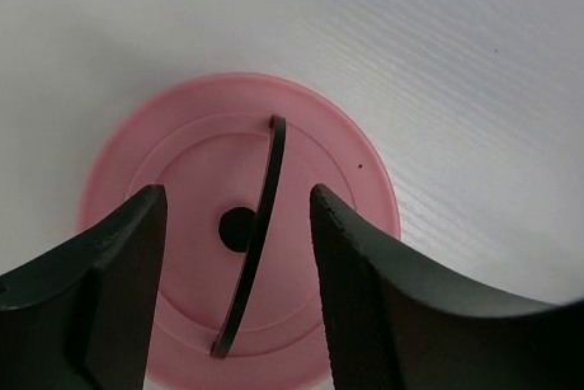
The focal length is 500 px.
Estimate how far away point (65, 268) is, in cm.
8.4
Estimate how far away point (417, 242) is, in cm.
20.3
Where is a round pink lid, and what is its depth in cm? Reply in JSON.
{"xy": [188, 173], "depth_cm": 18.4}
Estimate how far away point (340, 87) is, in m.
0.212
